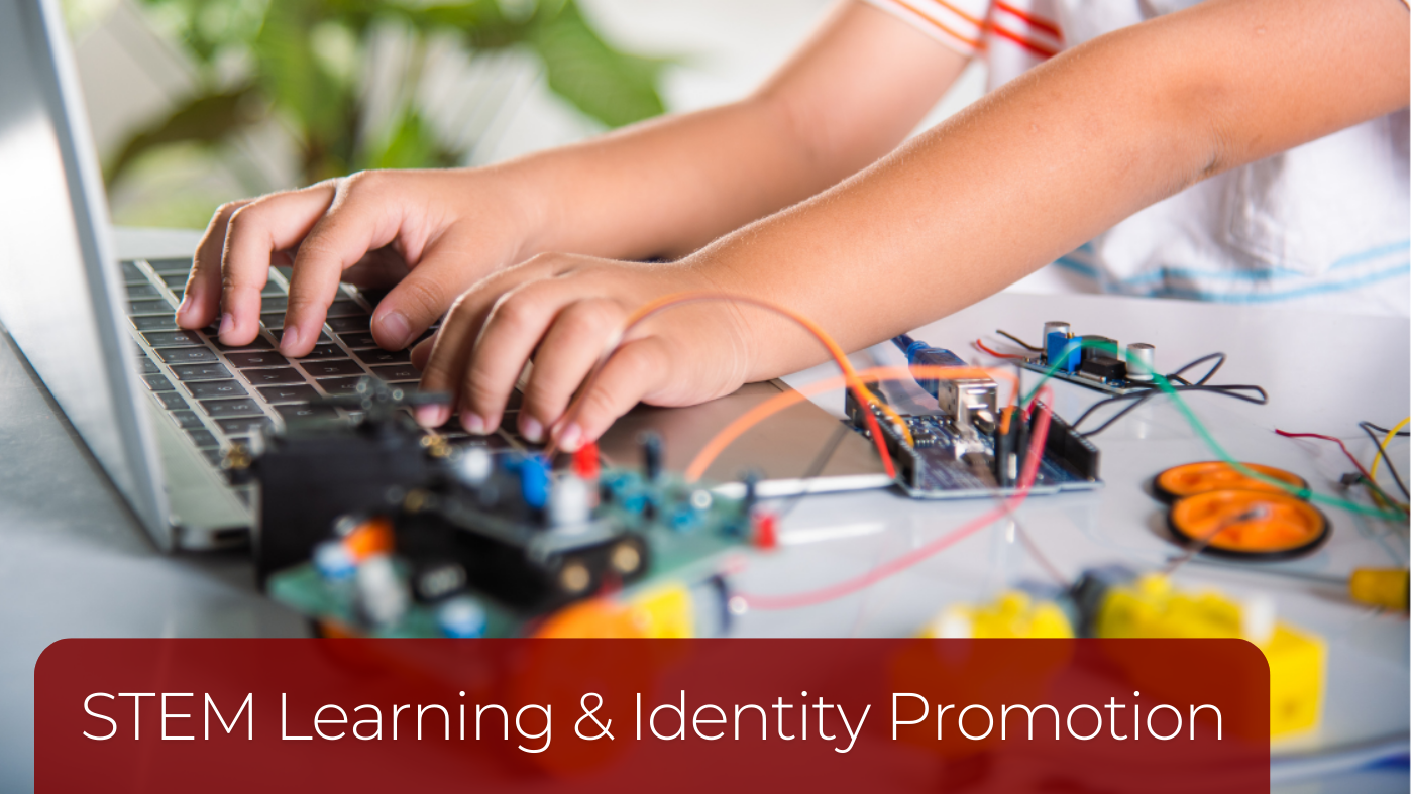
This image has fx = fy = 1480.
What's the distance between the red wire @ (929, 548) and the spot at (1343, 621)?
9.9 cm
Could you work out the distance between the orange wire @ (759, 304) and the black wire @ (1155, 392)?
16.3 cm
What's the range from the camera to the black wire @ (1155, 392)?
50.1 cm
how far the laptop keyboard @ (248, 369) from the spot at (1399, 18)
41.9 cm
